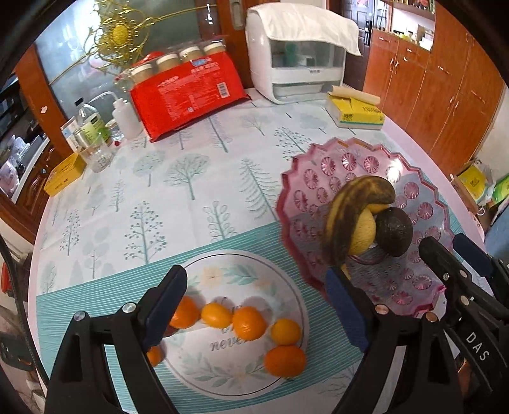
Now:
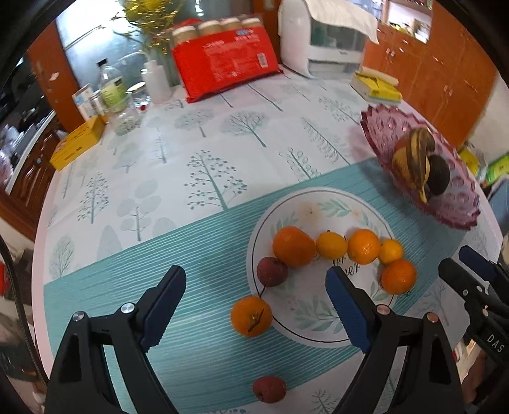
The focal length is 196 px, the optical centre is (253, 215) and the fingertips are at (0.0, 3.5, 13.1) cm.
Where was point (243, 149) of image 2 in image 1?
[174, 202]
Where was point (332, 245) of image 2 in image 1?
[215, 316]
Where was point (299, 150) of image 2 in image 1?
[224, 204]
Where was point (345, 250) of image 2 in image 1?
[228, 322]
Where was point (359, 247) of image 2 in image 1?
[236, 326]
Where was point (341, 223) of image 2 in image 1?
[242, 292]
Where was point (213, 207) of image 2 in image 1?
[139, 260]
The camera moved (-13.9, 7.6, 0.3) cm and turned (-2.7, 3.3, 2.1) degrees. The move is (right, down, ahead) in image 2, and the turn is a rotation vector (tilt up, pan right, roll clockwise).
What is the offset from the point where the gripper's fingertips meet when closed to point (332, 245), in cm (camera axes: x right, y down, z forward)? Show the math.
Same point in image 1: (215, 316)
Lens distortion: too large to triangulate
Depth ~ 19.6 cm
Right of the camera ~ 8.5 cm
Down from the camera ~ 3.1 cm
From the fingertips = (right, down, depth) - fingertips = (8.5, 3.1, 19.6) - (0.0, 3.5, 13.1) = (8.5, -0.4, 6.5) cm
Between the fingers? no
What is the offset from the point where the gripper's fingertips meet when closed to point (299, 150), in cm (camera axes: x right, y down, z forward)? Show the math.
Same point in image 1: (224, 204)
Lens distortion: small
With the camera's turn undone = (224, 204) rotated by (2.7, -3.3, -2.1) degrees = (212, 196)
Parallax in x = 212 - 299 = -87 px
Pixels from centre = 212 - 253 = -41 px
Depth = (focal length * move right - pixels from centre * move ahead) / parallax = (196 * (-13.9) - (-41) * 0.3) / (-87) = (-2724.4 - (-12.3)) / (-87) = -2712.1 / (-87) = 31.2 cm
Right of the camera ~ 7.7 cm
Down from the camera ~ -11.1 cm
From the fingertips = (right, down, depth) - fingertips = (7.7, -11.1, 31.2) - (0.0, 3.5, 13.1) = (7.7, -14.6, 18.1) cm
Between the fingers? no
